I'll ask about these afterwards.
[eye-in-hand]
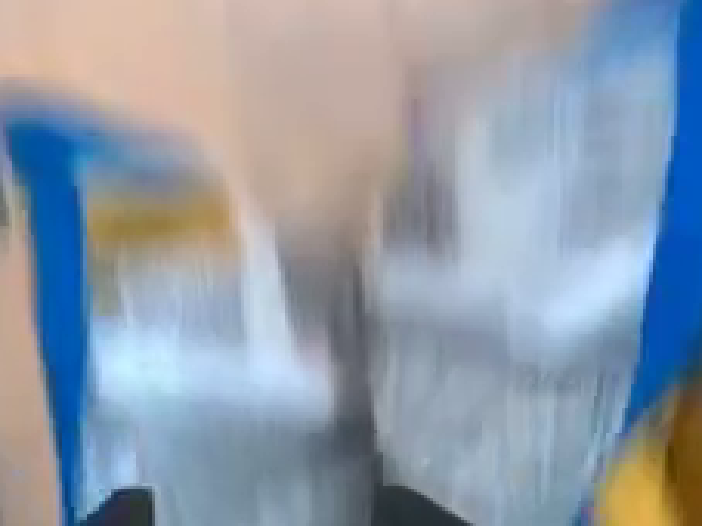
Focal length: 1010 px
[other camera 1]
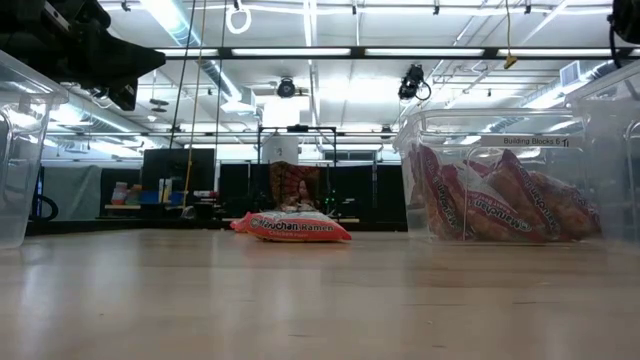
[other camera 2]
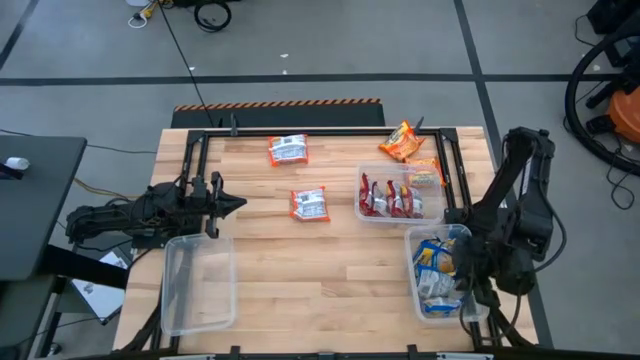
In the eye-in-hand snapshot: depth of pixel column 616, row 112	17 cm
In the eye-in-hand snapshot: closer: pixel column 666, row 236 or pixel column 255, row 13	pixel column 666, row 236
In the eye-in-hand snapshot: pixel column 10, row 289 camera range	31 cm
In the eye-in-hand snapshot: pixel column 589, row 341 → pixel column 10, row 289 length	20 cm
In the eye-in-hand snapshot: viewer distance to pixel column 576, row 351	16 cm
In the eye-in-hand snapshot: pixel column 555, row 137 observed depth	17 cm
